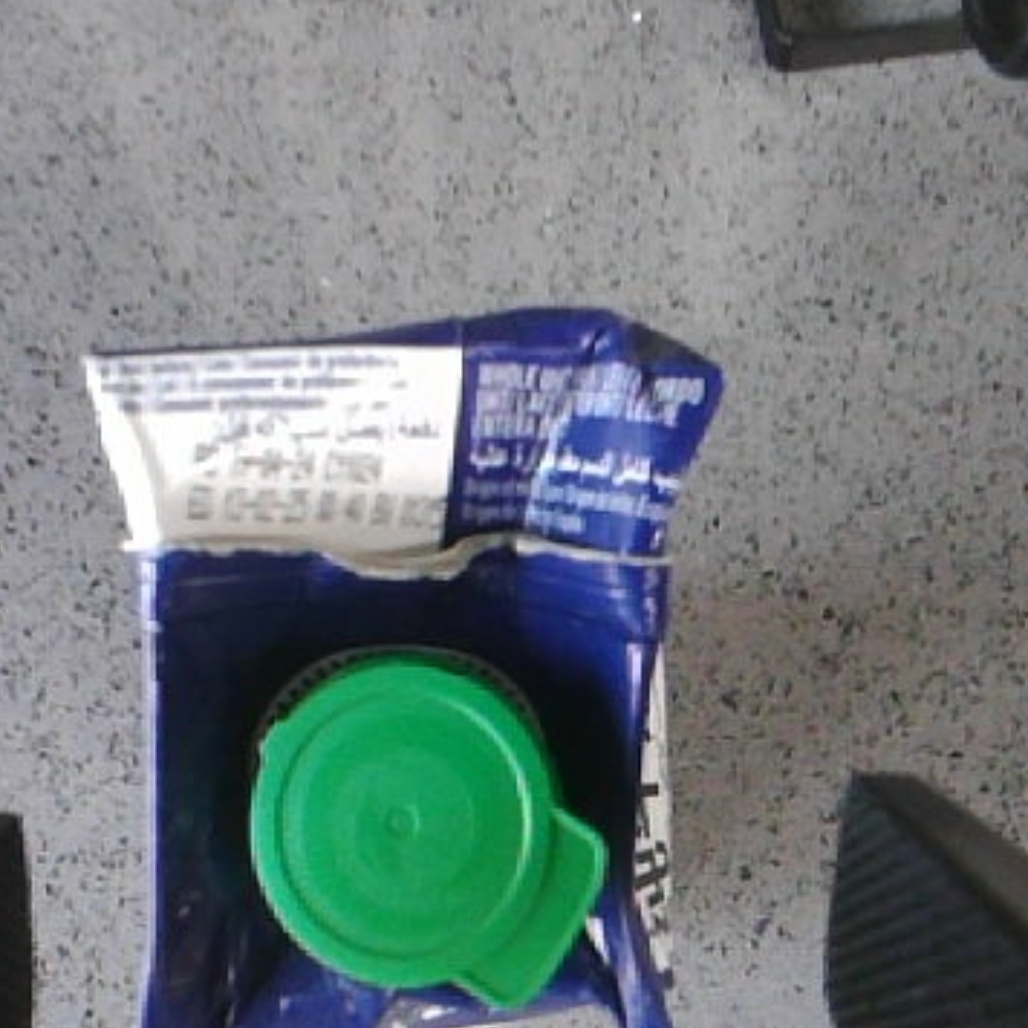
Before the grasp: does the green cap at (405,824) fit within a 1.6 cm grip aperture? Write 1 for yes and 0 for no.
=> 0
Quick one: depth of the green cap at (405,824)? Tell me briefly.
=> The green cap at (405,824) has a depth from the camera of 14.1 cm.
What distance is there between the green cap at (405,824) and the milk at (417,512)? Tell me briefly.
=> Straight-line distance, the green cap at (405,824) to the milk at (417,512): 3.2 cm.
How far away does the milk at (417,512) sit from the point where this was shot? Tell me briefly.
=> The camera is separated from the milk at (417,512) by 15.0 cm.
